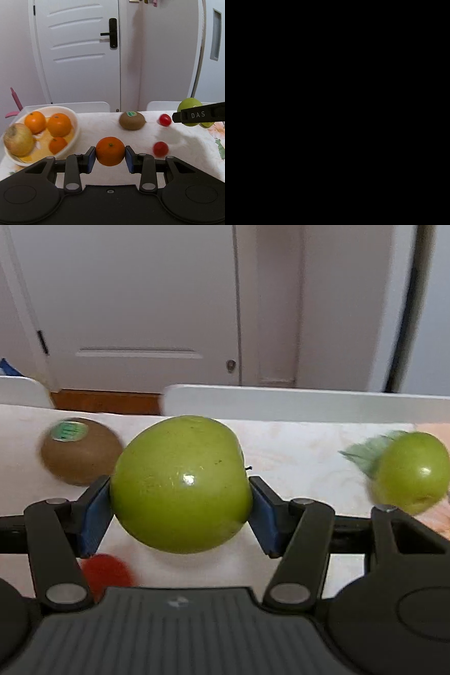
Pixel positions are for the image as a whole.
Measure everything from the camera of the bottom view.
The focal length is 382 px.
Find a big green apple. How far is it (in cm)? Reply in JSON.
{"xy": [183, 482], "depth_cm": 10.7}
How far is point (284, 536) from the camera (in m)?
0.09
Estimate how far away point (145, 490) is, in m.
0.11
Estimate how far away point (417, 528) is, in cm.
7.3
